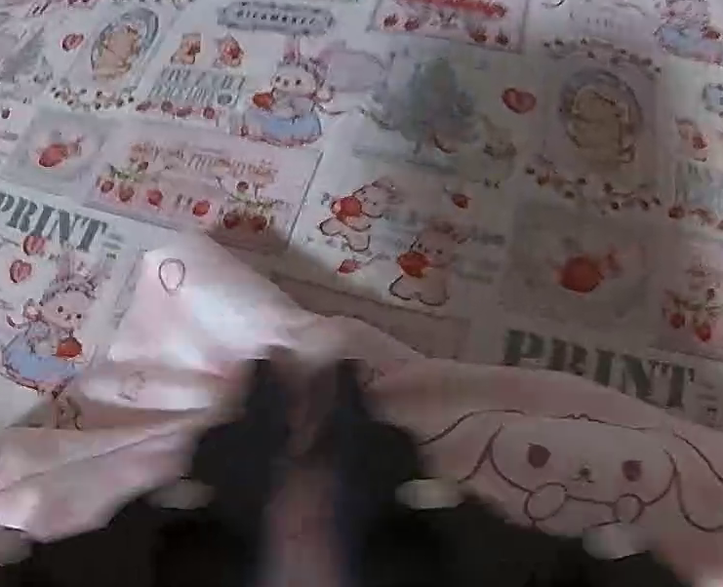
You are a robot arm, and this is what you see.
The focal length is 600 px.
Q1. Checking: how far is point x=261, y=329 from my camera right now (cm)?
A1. around 13.9 centimetres

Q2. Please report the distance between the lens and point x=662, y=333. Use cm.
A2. around 14.5 centimetres

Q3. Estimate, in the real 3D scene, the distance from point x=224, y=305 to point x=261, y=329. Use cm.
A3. around 1.1 centimetres

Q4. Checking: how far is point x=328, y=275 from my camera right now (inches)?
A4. around 6.3 inches

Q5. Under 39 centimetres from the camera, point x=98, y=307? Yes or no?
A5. yes

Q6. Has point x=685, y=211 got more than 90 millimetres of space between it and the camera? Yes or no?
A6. yes

